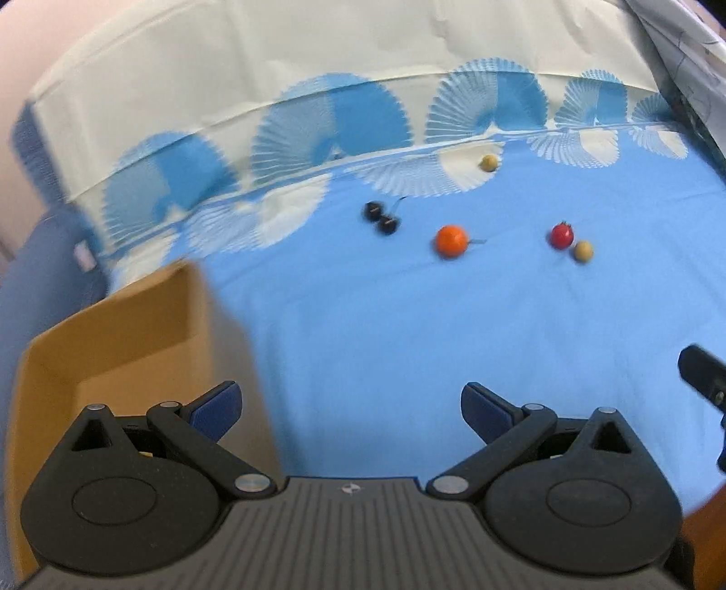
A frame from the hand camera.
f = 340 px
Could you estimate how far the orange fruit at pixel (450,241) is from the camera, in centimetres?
37.6 cm.
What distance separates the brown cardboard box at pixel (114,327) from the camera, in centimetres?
31.0 cm.
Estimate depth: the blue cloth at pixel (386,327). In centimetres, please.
35.3 cm.
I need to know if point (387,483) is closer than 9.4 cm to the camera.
Yes.
